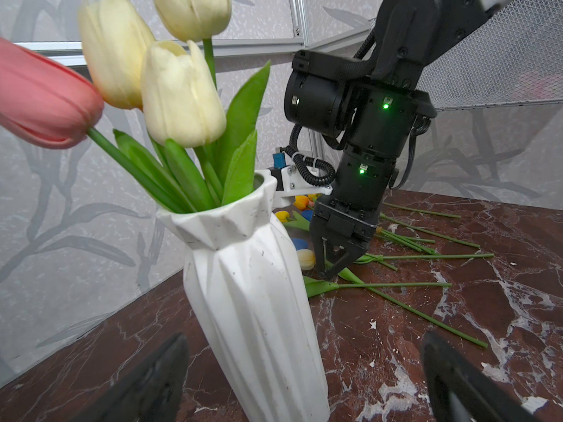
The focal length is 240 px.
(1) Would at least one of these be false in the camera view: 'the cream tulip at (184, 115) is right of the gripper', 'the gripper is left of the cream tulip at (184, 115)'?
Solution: Yes
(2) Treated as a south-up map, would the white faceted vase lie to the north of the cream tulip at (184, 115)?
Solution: Yes
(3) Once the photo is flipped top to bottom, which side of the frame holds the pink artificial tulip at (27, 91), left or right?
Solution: Left
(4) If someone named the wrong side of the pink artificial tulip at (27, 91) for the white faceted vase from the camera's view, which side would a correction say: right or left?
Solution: Right
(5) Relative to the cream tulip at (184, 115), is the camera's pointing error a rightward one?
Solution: Yes
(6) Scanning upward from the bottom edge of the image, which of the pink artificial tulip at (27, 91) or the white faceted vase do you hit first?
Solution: The white faceted vase
